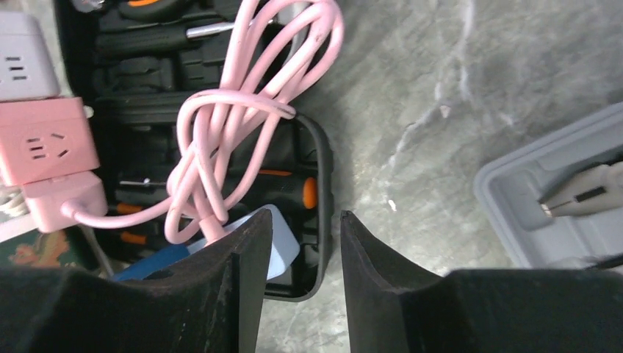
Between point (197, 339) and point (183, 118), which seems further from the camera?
point (183, 118)

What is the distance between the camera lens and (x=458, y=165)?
0.685 feet

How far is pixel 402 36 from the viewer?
0.207 m

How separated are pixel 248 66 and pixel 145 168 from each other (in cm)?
16.6

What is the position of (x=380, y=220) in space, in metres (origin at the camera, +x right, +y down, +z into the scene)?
(0.047, 0.033, 0.236)

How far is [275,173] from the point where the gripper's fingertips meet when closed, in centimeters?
8.8

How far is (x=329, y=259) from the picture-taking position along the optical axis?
26.0 cm

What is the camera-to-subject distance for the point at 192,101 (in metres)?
0.169

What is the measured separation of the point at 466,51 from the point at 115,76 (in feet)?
0.944

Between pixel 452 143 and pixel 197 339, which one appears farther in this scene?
pixel 452 143

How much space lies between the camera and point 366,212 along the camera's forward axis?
24.0 centimetres

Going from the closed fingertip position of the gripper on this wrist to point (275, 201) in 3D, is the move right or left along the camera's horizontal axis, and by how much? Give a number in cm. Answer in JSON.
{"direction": "left", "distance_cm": 2.4}

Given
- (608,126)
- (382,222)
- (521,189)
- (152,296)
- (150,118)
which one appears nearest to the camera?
(152,296)

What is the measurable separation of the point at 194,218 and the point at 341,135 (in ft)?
0.382

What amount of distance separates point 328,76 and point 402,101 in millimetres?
57

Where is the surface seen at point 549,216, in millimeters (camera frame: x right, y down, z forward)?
(136, 24, 185)

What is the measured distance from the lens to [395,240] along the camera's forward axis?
23.5 centimetres

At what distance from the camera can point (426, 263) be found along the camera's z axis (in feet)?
0.753

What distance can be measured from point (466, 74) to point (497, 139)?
1.76 inches

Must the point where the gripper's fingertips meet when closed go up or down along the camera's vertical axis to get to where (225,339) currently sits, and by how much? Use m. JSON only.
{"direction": "down", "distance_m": 0.020}

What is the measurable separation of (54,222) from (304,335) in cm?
21.3

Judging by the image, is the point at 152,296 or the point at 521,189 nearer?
the point at 152,296

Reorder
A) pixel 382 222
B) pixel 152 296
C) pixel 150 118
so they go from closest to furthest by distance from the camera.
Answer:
pixel 152 296
pixel 382 222
pixel 150 118

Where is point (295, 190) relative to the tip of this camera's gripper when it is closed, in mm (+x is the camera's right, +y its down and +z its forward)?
(-9, -8, 71)

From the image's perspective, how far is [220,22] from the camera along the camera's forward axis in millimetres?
235

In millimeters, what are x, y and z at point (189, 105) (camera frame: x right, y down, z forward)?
(-69, -37, 170)

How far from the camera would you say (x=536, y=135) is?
0.189 metres
